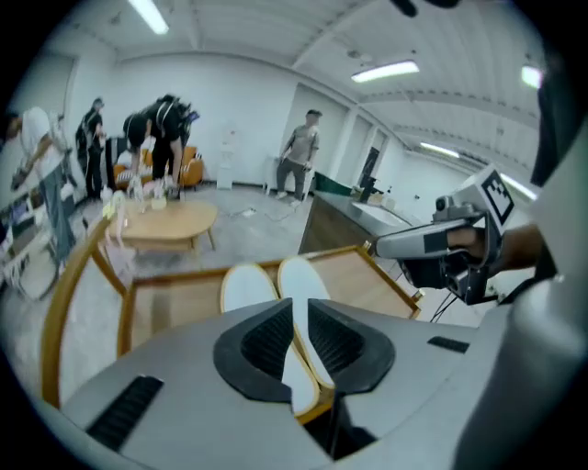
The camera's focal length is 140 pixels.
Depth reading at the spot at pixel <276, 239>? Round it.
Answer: around 5 feet
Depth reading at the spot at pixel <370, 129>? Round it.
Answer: around 11 feet
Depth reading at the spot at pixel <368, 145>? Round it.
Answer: around 11 feet
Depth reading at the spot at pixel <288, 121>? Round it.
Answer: around 8 feet
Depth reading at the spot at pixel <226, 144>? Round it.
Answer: around 7 feet
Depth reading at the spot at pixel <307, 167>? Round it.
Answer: around 7 feet
